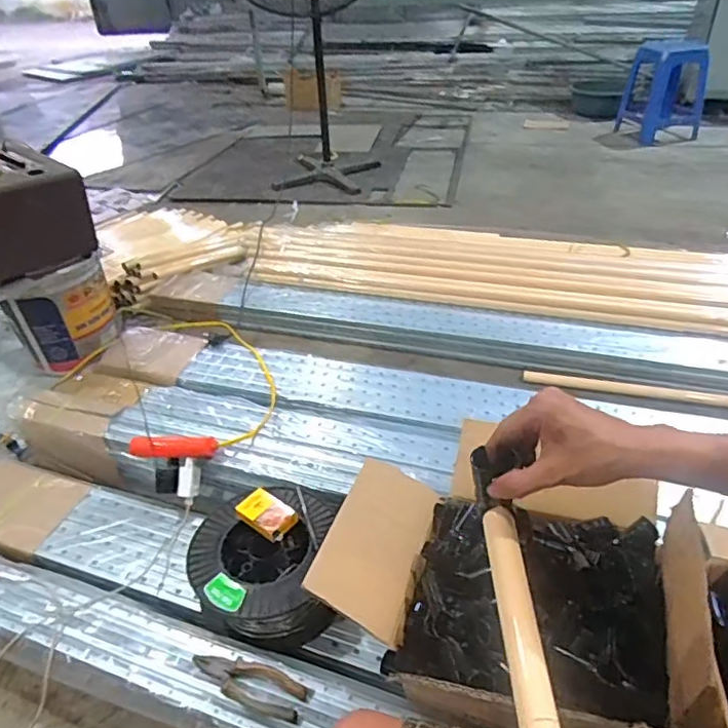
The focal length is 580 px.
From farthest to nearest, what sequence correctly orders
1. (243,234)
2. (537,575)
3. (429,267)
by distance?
1. (243,234)
2. (429,267)
3. (537,575)

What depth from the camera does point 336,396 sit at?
4.451 feet

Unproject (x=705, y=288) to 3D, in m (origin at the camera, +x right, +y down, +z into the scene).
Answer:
(0.891, -0.198, 1.527)

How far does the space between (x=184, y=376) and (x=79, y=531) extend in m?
0.473

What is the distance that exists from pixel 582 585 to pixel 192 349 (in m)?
1.111

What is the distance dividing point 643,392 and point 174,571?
111.6 cm

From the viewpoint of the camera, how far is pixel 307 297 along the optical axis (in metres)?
1.700

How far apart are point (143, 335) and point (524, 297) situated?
1037 millimetres

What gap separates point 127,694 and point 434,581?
0.440m

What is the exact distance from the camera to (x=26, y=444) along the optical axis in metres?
1.317

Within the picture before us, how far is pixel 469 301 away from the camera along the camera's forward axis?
1.633 m

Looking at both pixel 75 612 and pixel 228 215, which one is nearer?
pixel 75 612

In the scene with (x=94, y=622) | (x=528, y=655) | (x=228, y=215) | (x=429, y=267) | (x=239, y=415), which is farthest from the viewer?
(x=228, y=215)

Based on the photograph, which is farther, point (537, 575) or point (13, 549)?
point (13, 549)

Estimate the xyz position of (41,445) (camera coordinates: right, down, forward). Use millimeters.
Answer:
(-706, 178, 1277)

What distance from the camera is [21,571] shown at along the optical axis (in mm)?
946

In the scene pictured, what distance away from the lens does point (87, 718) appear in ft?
2.928

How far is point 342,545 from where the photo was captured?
80.4 centimetres

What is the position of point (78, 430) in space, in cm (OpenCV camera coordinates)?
(-58.6, 13.7, 119.7)

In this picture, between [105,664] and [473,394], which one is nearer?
[105,664]

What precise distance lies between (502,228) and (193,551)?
1.604m

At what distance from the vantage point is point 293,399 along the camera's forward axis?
1365 millimetres

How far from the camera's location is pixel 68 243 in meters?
1.397
